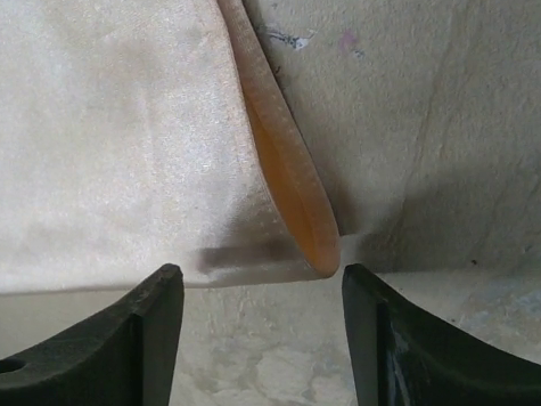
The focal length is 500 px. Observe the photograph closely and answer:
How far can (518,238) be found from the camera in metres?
0.126

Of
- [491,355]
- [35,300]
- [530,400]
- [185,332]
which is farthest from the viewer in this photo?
[35,300]

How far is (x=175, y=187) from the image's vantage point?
0.519ft

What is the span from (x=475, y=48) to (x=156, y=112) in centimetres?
8.6

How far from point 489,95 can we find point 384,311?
52mm

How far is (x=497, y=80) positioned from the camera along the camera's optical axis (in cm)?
10.7

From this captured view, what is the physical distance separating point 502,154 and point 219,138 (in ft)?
0.237

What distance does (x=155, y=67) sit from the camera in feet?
0.443

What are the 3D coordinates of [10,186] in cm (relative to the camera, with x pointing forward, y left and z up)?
(19.7, 10.4, 0.6)

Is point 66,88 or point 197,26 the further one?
point 66,88

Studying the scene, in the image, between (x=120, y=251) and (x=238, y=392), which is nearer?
(x=120, y=251)

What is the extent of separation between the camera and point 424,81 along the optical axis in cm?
11.3

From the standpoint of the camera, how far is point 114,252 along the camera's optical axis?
0.194 metres

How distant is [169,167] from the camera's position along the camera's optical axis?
0.155 m

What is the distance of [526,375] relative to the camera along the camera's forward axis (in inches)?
2.66

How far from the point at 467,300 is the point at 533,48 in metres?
0.075

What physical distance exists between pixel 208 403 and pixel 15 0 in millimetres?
194

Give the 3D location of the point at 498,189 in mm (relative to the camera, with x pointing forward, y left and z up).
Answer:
(120, -55, 3)

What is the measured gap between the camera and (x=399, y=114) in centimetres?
11.9

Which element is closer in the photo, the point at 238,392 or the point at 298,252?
the point at 298,252

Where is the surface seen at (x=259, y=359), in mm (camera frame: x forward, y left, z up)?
(205, 5, -66)

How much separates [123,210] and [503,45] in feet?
0.428

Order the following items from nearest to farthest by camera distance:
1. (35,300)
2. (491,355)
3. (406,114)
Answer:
1. (491,355)
2. (406,114)
3. (35,300)
